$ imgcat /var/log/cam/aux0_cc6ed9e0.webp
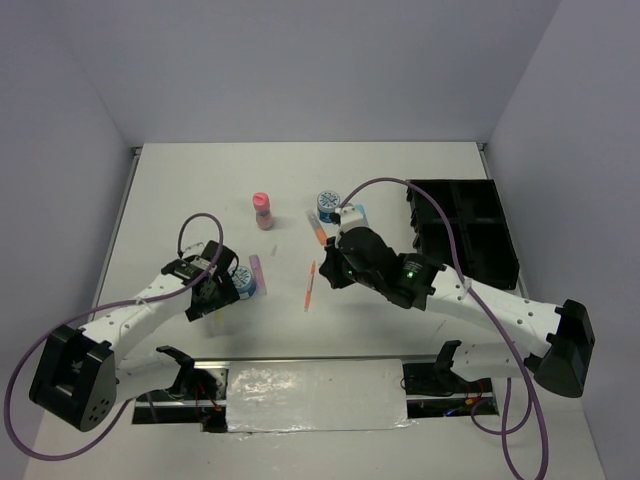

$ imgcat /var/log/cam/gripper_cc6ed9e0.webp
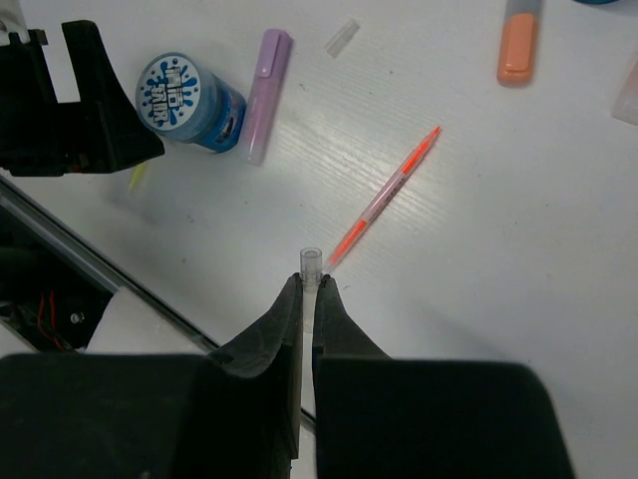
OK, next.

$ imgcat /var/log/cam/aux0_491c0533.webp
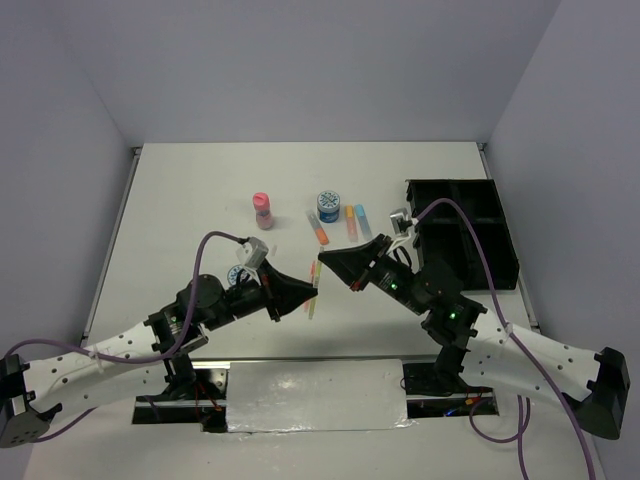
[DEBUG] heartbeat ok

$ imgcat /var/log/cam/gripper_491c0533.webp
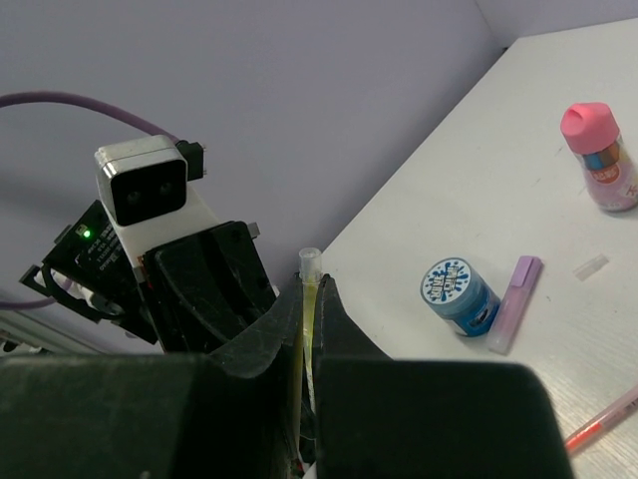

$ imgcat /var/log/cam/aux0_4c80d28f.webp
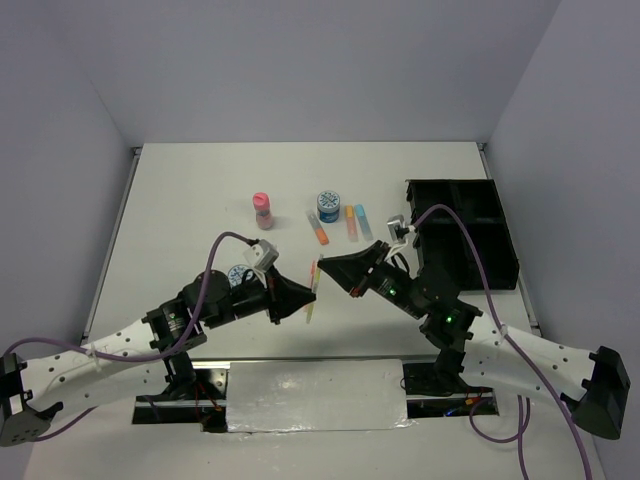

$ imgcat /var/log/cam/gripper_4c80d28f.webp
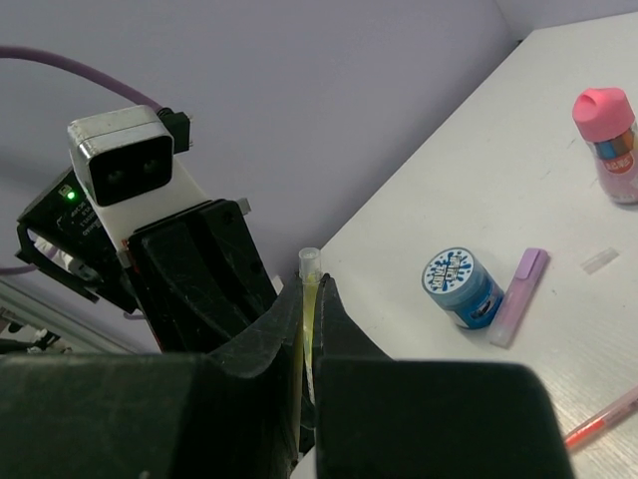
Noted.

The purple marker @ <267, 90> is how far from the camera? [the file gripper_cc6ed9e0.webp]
333 mm
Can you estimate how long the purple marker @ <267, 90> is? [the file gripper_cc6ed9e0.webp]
115 mm
